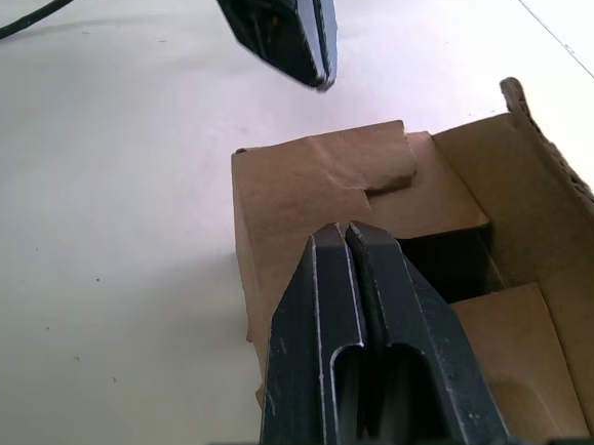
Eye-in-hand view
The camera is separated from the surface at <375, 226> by 109 mm.
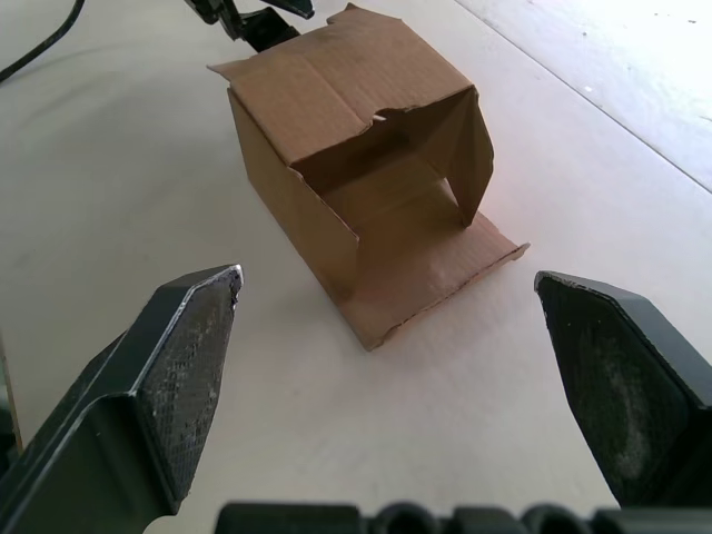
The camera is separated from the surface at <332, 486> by 183 mm.
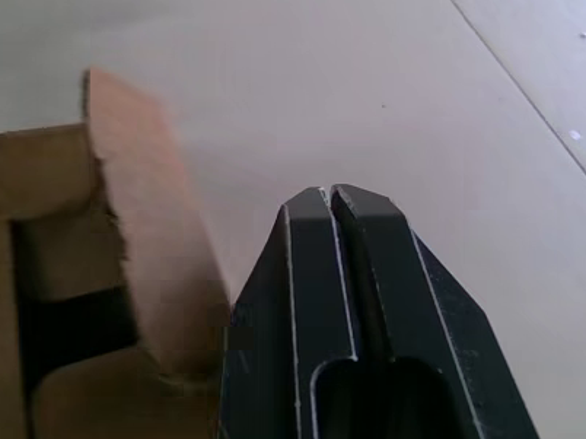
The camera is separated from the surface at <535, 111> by 252 mm.
